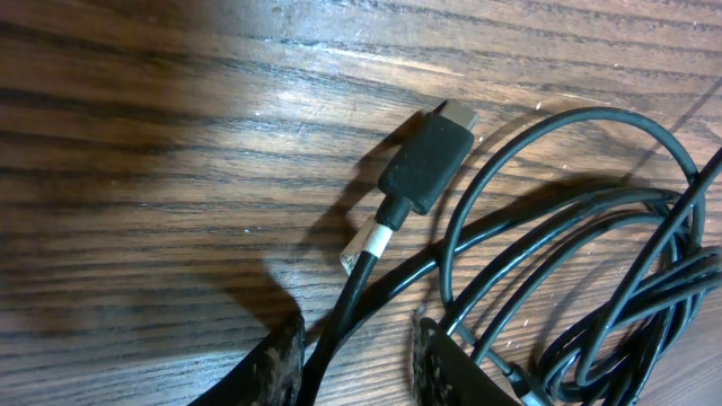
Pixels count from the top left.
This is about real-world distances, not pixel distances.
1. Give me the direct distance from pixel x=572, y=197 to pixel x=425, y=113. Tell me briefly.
Best guess: 2.5 inches.
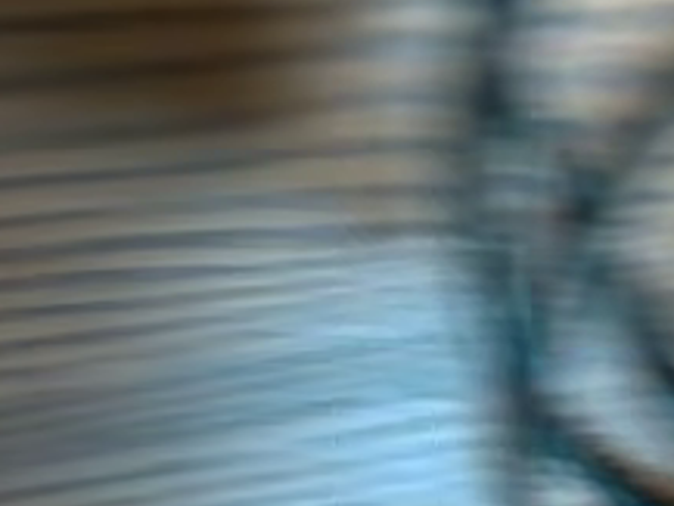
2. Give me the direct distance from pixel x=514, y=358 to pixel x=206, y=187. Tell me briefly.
Best guess: 1.7 inches.
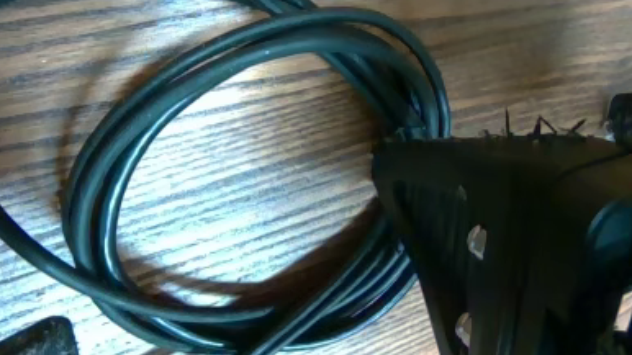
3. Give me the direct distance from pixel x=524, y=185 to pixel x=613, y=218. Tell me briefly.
Best guess: 0.5 inches.
